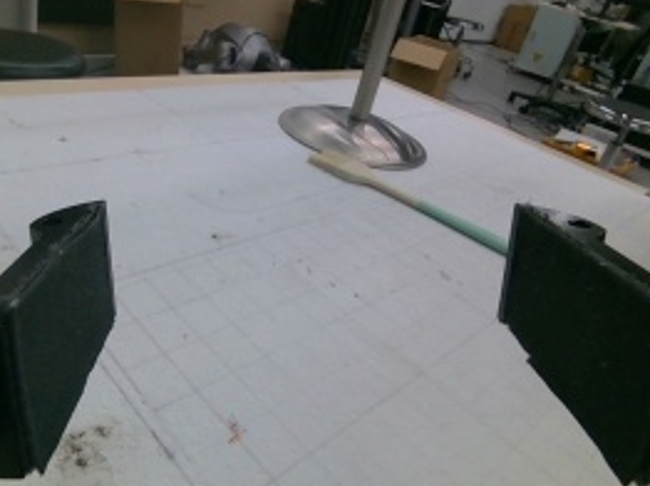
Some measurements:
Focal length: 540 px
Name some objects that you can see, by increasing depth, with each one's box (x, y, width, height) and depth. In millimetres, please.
- wooden brush: [308, 151, 201, 104]; 455 mm
- brown cardboard box: [390, 35, 69, 64]; 2780 mm
- brown cardboard box: [494, 5, 42, 47]; 4354 mm

